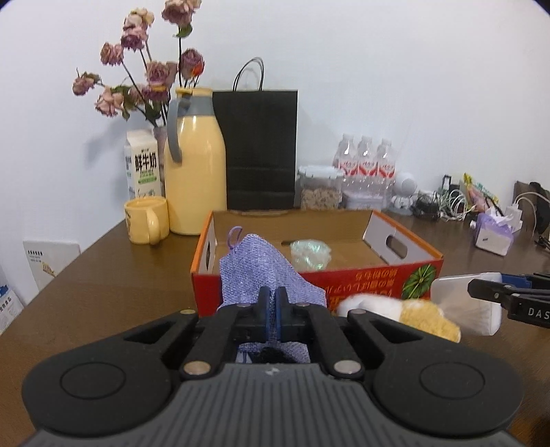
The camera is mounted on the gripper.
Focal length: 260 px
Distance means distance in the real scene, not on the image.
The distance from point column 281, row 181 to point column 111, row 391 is 63.1 cm.
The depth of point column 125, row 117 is 51.5 cm.
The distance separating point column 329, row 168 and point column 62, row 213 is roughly 100.0 cm.
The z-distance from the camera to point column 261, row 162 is 63.4 cm.
